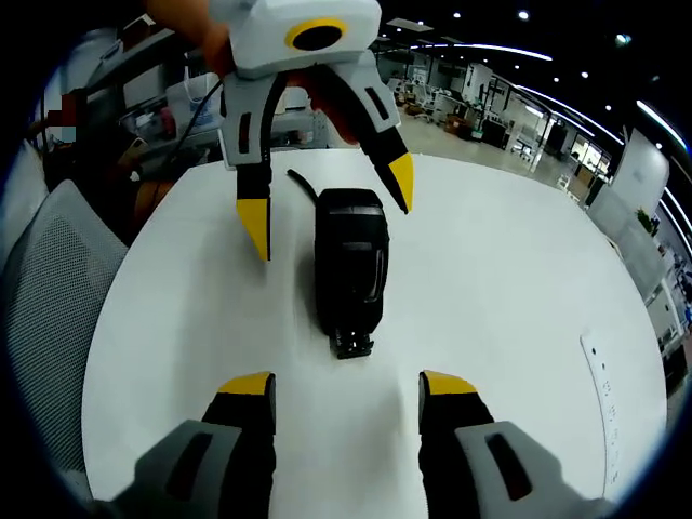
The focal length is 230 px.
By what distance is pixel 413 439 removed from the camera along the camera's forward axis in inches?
4.53

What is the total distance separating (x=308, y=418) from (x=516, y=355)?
181mm

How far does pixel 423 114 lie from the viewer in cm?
403.8

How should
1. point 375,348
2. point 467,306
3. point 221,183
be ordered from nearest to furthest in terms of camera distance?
point 375,348 → point 467,306 → point 221,183

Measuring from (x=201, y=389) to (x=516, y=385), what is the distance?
250mm

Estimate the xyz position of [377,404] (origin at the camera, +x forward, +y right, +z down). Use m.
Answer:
(0.132, 0.018, 0.093)

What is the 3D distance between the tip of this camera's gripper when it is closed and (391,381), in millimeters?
36

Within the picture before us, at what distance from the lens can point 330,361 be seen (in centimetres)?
15.1

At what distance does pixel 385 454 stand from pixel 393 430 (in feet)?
0.059

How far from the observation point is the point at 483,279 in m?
0.214

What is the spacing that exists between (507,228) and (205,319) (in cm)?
39.4

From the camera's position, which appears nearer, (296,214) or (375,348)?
(375,348)

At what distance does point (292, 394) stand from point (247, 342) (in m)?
0.053

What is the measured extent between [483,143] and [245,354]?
209.62 inches

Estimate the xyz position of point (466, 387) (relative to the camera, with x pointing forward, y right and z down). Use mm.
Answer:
(77, 48, 51)

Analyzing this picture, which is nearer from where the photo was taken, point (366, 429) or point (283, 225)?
point (366, 429)

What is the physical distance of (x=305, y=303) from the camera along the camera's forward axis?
18.1cm

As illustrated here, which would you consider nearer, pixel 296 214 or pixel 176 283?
pixel 176 283

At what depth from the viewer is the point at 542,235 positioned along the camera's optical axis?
0.963 ft

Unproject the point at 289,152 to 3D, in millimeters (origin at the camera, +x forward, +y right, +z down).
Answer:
(391, -120, -217)

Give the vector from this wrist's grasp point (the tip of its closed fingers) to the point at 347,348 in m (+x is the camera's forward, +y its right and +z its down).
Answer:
(0.021, -0.007, -0.006)

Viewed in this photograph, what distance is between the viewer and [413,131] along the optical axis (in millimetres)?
3317

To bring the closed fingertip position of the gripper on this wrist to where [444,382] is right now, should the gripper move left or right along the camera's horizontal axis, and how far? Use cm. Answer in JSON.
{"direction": "right", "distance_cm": 3.7}

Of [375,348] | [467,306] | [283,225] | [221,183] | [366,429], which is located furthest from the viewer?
[221,183]

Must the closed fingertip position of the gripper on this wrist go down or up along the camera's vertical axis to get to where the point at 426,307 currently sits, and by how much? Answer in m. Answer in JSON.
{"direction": "up", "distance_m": 0.026}

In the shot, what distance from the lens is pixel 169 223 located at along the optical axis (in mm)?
238

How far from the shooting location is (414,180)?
346 mm
